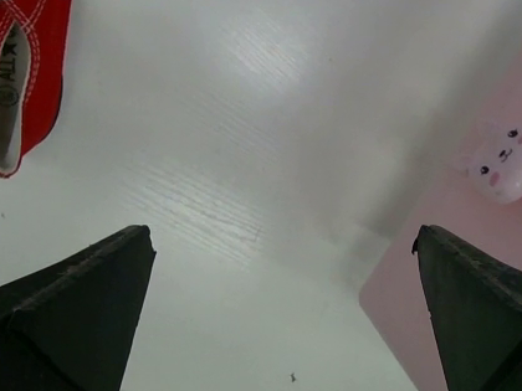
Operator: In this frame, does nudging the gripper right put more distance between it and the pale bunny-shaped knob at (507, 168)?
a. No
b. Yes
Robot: a. No
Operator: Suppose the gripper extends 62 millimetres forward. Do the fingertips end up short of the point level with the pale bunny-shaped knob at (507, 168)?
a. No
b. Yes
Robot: b. Yes
